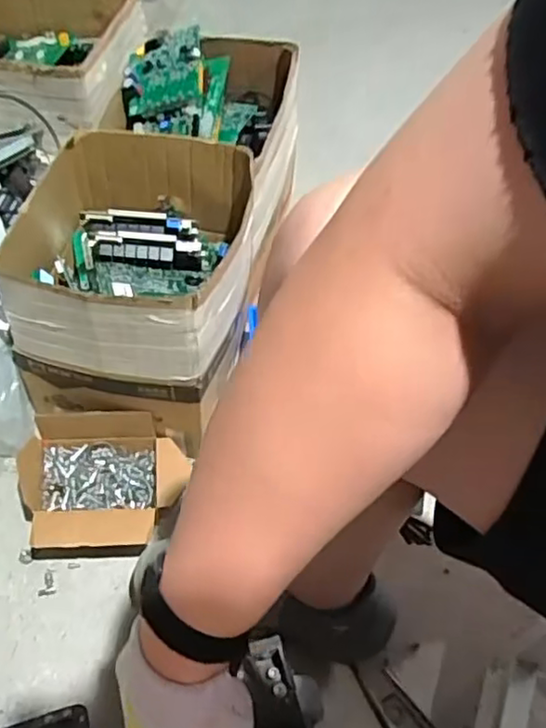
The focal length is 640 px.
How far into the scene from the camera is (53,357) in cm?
76.4

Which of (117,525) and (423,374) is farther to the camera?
(117,525)

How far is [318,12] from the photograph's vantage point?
5.173ft

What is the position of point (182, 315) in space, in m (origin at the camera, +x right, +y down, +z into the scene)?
(-0.099, -0.046, 0.698)

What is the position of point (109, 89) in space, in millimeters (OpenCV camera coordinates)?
(-233, -365, 956)

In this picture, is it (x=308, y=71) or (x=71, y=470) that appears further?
(x=308, y=71)

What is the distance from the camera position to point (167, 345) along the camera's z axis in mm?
727

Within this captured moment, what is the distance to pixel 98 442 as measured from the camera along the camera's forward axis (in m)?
0.847

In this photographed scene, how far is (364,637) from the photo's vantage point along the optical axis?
697 mm

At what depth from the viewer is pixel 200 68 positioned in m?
0.964

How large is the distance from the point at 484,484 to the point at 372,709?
43.9cm

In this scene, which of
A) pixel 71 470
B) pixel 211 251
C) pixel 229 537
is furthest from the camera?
pixel 211 251

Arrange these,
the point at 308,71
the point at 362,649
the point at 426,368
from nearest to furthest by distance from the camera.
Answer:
the point at 426,368
the point at 362,649
the point at 308,71

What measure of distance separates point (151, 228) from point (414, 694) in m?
0.635

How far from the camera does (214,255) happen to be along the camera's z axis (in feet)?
2.997

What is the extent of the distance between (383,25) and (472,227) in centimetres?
141.2

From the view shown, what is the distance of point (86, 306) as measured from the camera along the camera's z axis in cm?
68.8

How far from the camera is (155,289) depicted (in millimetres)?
800

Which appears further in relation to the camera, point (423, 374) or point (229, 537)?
point (229, 537)

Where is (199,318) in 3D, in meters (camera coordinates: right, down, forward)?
(-0.083, -0.044, 0.709)

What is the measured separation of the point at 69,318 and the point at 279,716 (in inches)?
18.38

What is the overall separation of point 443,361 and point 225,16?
156.0cm

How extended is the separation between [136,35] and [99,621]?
0.832 meters
